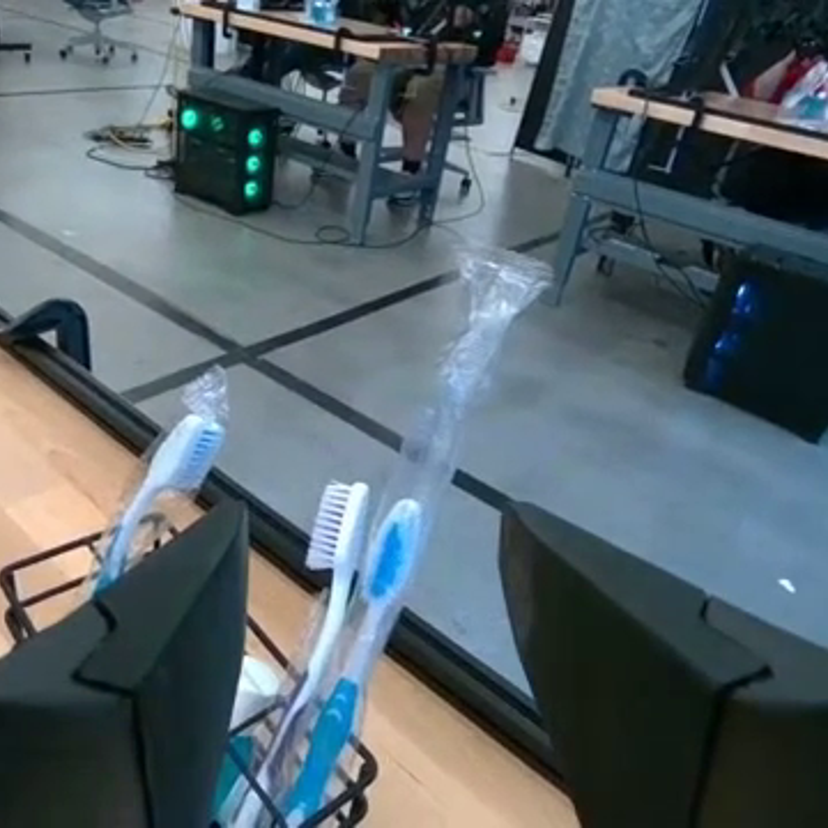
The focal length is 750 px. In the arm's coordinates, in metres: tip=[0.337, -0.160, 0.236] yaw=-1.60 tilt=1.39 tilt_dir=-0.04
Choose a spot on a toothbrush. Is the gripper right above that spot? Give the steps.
Toothbrush: at (187, 451)
Spot straight below the gripper: below the picture
Error right in the picture ≈ -0.047 m
Error up in the picture ≈ 0.124 m
Picture right, in the arm's axes = (cos(yaw), sin(yaw)) = (cos(-1.60), sin(-1.60)) = (-0.029, -1.000)
Picture up, in the arm's axes = (-sin(yaw), cos(yaw)) = (1.000, -0.029)
Move = error right × picture right + error up × picture up = -0.047 × (-0.029, -1.000) + 0.124 × (1.000, -0.029) = (0.125, 0.043) m
Target = tip + move = (0.337, -0.160) + (0.125, 0.043) = (0.462, -0.117) m
Distance to move = √(0.125² + 0.043²) = 0.132 m
Lined up (within 0.02 m)? 0.132 ≥ 0.02, so no
